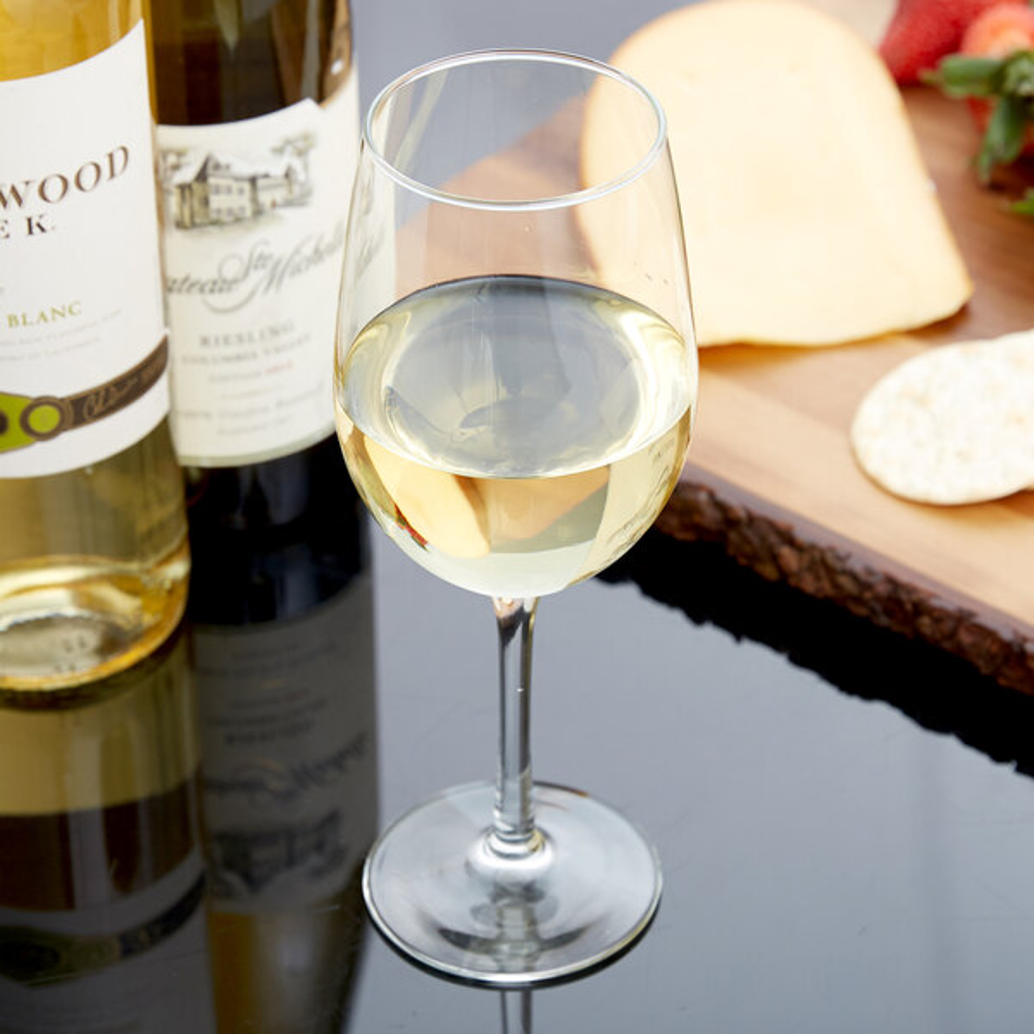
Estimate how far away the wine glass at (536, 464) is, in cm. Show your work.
Edges: (512, 52), (512, 992)
Real size ≈ 22.0 cm
Apparent size = 992 - 52 = 940 px
Focal length ≈ 4400 px
Distance from the camera = focal length × real size / apparent size = 4400 × 22.0 / 940 = 103.0 cm
